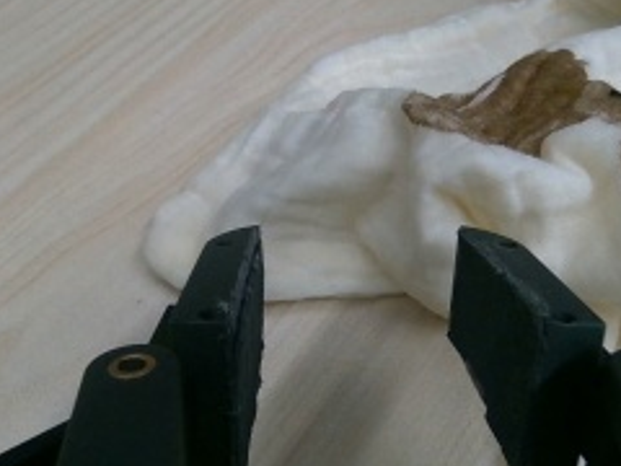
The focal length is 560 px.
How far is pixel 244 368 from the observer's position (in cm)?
8.0

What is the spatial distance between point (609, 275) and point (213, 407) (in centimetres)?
8.3

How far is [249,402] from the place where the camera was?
8.3 centimetres

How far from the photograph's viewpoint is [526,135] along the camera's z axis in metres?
0.124

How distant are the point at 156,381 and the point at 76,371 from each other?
0.244 feet

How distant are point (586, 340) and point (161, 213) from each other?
0.361 ft

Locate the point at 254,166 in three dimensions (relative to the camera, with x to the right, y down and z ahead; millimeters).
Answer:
(-15, -18, 153)

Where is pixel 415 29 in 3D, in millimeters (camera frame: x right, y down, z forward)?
(34, -66, 182)

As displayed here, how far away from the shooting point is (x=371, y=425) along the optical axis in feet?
0.413

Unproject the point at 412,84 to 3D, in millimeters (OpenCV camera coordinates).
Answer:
(31, -45, 172)

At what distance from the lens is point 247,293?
0.085 m

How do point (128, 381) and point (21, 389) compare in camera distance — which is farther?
point (21, 389)

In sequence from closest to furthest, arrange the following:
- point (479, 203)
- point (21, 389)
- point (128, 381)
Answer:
point (128, 381) < point (479, 203) < point (21, 389)

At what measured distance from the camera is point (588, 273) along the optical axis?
0.110 metres

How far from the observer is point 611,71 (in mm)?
142

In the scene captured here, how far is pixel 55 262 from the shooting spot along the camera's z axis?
0.143m

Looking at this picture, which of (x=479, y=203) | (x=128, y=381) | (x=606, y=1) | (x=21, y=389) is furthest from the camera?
(x=606, y=1)

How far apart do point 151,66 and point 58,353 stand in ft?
0.300

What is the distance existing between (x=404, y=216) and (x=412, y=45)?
0.088 m

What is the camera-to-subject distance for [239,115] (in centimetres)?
16.6

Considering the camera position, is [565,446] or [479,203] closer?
[565,446]

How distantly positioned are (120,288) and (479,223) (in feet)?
0.291

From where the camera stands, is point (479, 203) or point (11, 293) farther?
point (11, 293)
